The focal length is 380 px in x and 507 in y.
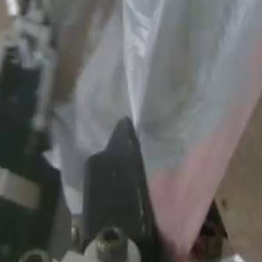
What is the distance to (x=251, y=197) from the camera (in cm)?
62.1

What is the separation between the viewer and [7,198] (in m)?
0.19

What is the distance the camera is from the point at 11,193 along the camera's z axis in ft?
0.62

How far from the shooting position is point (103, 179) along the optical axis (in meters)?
0.12

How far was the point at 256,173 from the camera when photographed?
629 millimetres

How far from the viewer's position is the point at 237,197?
643mm
